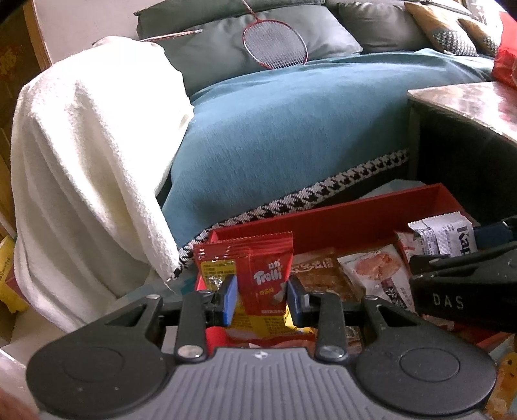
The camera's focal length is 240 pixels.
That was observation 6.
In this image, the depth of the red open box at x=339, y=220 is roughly 25.6 centimetres.
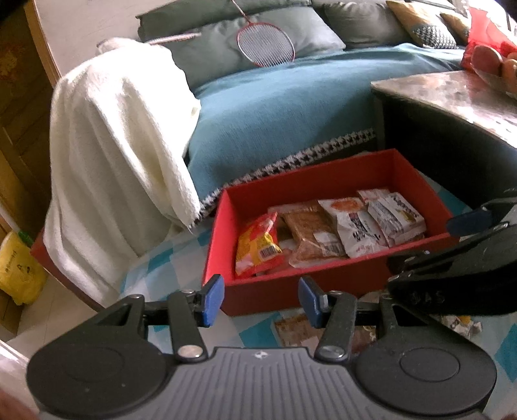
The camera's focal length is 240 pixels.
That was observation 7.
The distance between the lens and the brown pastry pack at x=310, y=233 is 30.6 centimetres.
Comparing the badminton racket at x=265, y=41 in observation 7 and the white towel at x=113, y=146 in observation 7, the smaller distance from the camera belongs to the white towel.
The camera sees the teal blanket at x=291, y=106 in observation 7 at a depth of 35.3 centimetres.
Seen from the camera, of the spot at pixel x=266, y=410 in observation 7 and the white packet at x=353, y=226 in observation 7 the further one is the white packet at x=353, y=226 in observation 7.
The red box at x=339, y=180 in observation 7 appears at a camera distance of 35.4 centimetres.
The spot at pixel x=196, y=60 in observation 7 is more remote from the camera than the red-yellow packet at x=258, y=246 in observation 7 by 37.1 centimetres.
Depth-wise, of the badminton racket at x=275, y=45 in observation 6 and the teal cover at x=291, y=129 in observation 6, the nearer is the teal cover.
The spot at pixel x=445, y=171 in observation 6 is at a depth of 26.5 centimetres.
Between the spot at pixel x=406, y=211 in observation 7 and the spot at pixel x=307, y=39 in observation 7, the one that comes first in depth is the spot at pixel x=406, y=211 in observation 7.
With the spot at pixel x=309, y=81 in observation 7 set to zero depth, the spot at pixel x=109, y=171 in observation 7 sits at -8.9 centimetres.
